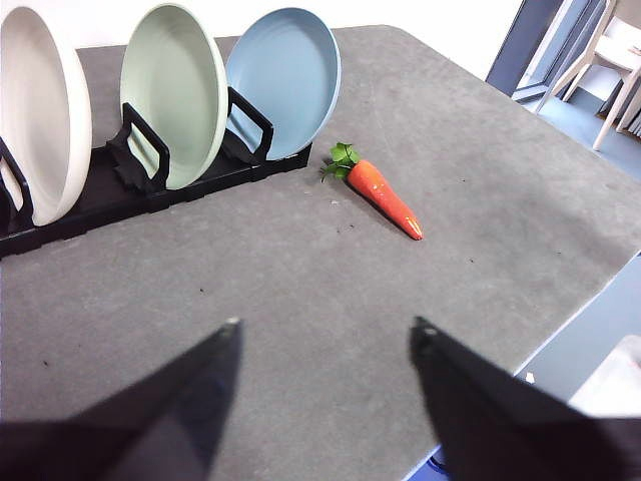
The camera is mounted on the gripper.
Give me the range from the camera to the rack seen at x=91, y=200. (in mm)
513 mm
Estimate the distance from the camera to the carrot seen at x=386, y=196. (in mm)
612 mm
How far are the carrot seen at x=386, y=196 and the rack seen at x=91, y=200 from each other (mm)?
358 mm
